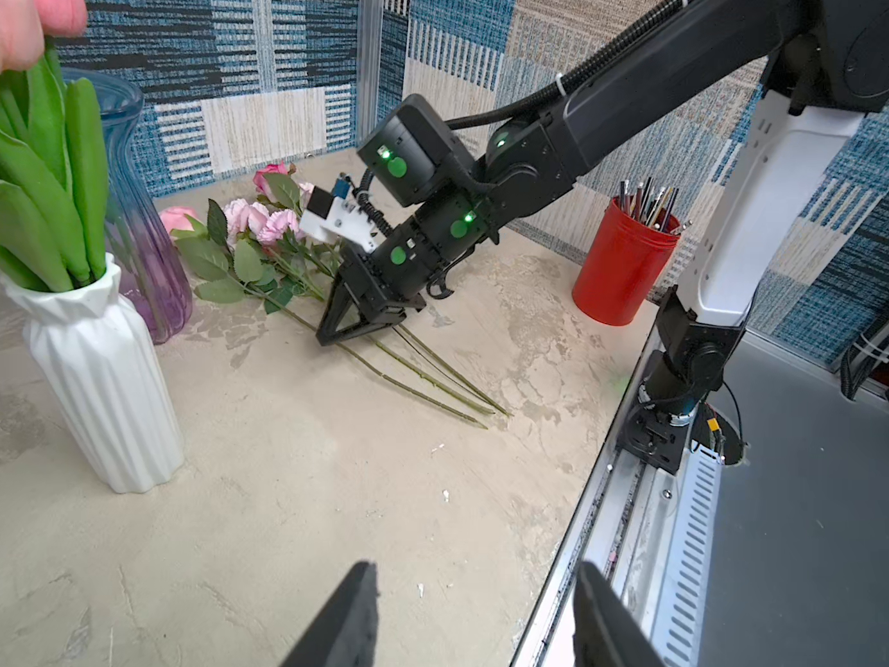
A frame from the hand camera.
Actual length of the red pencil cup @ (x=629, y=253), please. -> 14.8 cm
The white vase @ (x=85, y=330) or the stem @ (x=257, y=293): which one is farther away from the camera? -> the stem
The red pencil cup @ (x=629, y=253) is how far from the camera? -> 60.1 cm
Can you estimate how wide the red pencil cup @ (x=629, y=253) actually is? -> 10.2 cm
